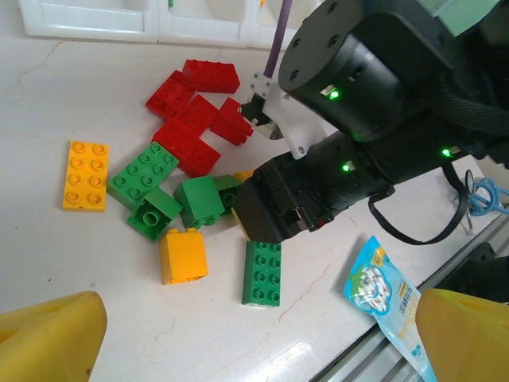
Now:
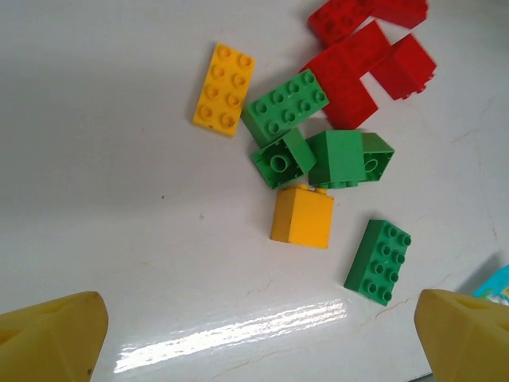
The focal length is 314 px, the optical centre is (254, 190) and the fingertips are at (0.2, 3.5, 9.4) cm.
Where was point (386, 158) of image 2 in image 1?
[238, 190]
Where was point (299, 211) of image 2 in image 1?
[175, 252]
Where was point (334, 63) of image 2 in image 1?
[174, 132]
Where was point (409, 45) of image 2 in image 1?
[230, 105]
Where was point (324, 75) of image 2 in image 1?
[169, 142]
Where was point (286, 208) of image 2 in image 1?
[165, 253]
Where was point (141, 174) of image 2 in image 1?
[23, 266]
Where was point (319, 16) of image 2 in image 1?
[152, 101]
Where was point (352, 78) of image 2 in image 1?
[193, 139]
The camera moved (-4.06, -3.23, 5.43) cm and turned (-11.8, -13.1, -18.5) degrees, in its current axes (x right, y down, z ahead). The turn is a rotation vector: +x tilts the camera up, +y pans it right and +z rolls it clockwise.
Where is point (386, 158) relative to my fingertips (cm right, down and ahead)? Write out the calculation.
In image 1: (238, 190)
Lens distortion: small
Corrected for the turn = (238, 190) rotated by (11.8, 13.1, 18.5) degrees = (321, 131)
Disparity in x = 321 − 386 = -65 px
Pixels from centre = 321 − 254 = 67 px
Depth = (focal length × move right − pixels from centre × move ahead) / disparity = (314 × (-4.06) − 67 × 5.43) / (-65) = (-1274.84 − 363.81) / (-65) = -1638.65 / (-65) = 25.2 cm
Right of the camera = (x − centre x) × depth / focal length = (386 − 254) × 25.2 / 314 = 10.6 cm
Down from the camera = (y − centre y) × depth / focal length = (158 − 190) × 25.2 / 314 = -2.6 cm
From the fingertips = (right, down, depth) − fingertips = (10.6, -2.6, 25.2) − (0.2, 3.5, 9.4) = (10.4, -6.1, 15.8) cm
If I closed now, would that point be between the fingertips? no
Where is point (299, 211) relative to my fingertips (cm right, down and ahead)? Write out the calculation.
In image 1: (175, 252)
Lens distortion: small
Corrected for the turn = (175, 252) rotated by (11.8, 13.1, 18.5) degrees = (243, 171)
Disparity in x = 243 − 299 = -56 px
Pixels from centre = 243 − 254 = -11 px
Depth = (focal length × move right − pixels from centre × move ahead) / disparity = (314 × (-4.06) − (-11) × 5.43) / (-56) = (-1274.84 − (-59.73)) / (-56) = -1215.11 / (-56) = 21.7 cm
Right of the camera = (x − centre x) × depth / focal length = (299 − 254) × 21.7 / 314 = 3.1 cm
Down from the camera = (y − centre y) × depth / focal length = (211 − 190) × 21.7 / 314 = 1.5 cm
From the fingertips = (right, down, depth) − fingertips = (3.1, 1.5, 21.7) − (0.2, 3.5, 9.4) = (2.9, -2.0, 12.3) cm
If I closed now, would that point be between the fingertips? no
